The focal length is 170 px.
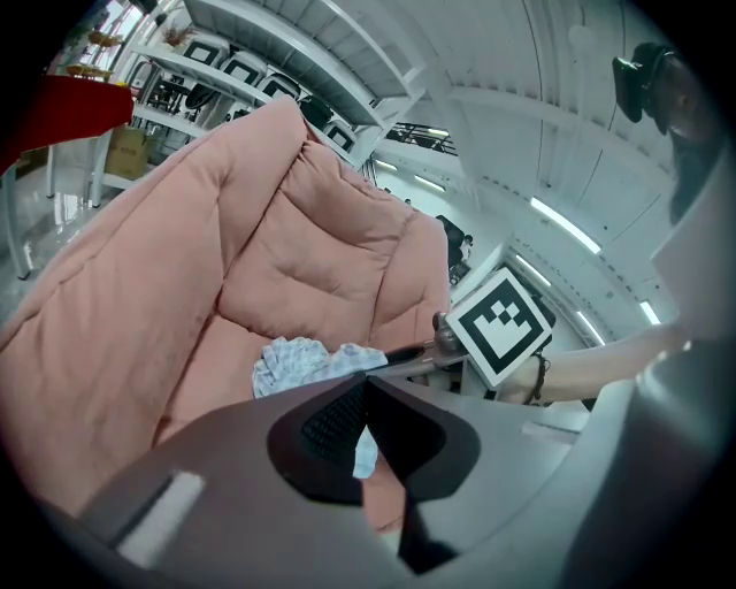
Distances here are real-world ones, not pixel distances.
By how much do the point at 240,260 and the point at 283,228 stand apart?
11.5 centimetres

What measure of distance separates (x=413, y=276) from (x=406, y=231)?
152 millimetres

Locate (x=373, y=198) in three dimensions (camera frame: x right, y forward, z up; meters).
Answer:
(0.017, 0.432, 0.254)

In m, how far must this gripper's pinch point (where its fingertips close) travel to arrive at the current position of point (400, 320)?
0.349

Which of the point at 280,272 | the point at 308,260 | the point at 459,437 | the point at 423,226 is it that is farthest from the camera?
the point at 423,226

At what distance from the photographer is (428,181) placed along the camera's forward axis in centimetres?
418.3

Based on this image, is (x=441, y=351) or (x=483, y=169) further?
(x=483, y=169)

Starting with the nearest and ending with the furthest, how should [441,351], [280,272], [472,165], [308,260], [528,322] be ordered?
[528,322], [441,351], [280,272], [308,260], [472,165]

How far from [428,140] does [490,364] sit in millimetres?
5493

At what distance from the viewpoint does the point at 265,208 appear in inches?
12.71

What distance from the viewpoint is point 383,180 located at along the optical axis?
471.2 centimetres

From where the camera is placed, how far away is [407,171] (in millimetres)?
4376

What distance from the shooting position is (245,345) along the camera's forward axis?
11.20 inches

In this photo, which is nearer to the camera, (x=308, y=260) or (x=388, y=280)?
(x=308, y=260)

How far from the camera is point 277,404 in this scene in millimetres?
67

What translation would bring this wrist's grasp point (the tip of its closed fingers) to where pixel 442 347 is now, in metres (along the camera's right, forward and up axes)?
(0.058, 0.032, 0.005)

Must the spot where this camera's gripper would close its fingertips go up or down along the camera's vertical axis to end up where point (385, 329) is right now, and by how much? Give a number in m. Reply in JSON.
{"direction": "down", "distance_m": 0.043}

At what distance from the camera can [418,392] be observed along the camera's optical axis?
83 mm

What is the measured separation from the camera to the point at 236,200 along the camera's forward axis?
0.792 feet

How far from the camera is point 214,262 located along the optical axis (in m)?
0.231

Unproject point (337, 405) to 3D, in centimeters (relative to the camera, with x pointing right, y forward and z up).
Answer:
(-1.5, 7.7, -5.6)

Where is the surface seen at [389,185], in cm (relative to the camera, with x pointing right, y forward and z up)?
(66.3, 467.5, 319.8)

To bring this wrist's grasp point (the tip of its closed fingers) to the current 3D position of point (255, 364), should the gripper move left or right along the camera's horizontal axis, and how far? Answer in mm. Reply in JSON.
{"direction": "left", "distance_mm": 210}

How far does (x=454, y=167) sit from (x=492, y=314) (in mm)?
4901

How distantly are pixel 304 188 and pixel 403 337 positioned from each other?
426 mm

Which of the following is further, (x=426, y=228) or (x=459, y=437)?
(x=426, y=228)

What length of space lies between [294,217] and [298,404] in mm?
397
